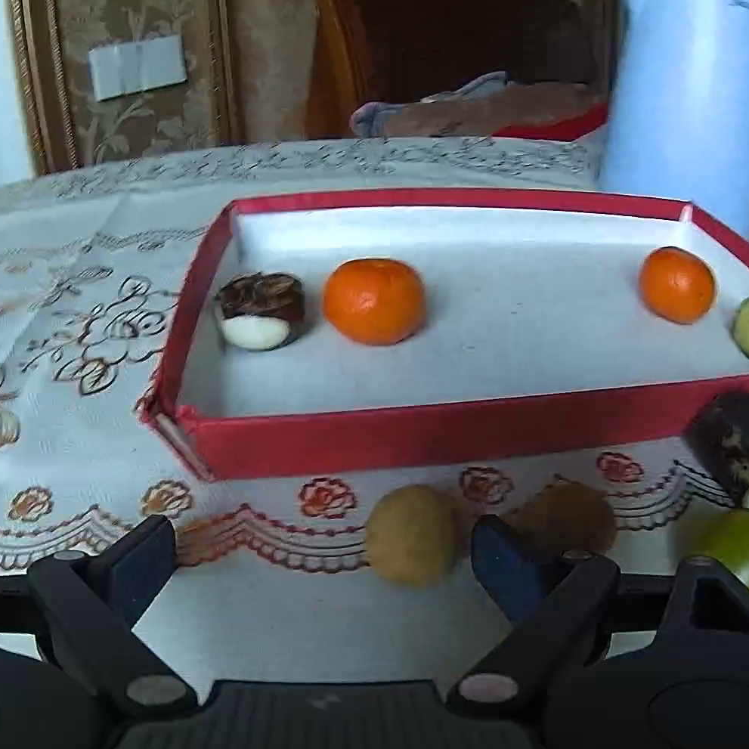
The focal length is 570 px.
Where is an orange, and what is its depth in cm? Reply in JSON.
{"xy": [373, 299], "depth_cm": 23.2}
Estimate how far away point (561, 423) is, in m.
0.18
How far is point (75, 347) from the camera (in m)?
0.26
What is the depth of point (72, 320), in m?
0.28
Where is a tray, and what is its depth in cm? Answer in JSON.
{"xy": [537, 351], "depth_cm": 24.3}
